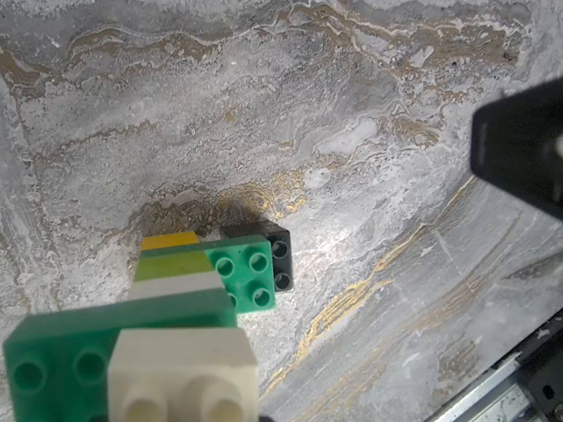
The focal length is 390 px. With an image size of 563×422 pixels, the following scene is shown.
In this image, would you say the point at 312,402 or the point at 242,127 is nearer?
the point at 242,127

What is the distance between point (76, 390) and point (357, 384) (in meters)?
0.227

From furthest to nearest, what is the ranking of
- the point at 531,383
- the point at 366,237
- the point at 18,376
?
1. the point at 531,383
2. the point at 366,237
3. the point at 18,376

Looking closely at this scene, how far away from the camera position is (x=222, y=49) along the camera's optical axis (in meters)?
0.223

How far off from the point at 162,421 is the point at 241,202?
0.568 feet

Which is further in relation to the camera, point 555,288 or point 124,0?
point 555,288

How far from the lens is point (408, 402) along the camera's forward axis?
297mm

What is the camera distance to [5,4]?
182 mm

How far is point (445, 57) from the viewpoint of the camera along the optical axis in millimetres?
268

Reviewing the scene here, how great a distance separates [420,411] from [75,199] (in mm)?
272

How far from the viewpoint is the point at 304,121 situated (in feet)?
0.804

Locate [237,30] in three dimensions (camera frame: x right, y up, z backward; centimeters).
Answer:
(-2.7, 9.7, -22.5)

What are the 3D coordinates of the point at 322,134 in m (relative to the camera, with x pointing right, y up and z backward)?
(0.021, 0.044, -0.250)

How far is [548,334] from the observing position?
0.323 m

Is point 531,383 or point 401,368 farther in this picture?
point 531,383

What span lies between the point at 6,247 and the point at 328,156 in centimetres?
20.1

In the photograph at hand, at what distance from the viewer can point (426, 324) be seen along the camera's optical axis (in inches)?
11.49

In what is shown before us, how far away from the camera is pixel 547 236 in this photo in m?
0.311

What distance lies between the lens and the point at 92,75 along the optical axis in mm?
201

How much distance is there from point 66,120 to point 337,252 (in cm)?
18.3

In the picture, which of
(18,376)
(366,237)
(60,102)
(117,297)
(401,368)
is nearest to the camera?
(18,376)

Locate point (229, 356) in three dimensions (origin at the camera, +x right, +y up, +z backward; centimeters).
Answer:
(-1.2, -2.9, -8.1)

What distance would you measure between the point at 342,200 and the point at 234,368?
7.53 inches
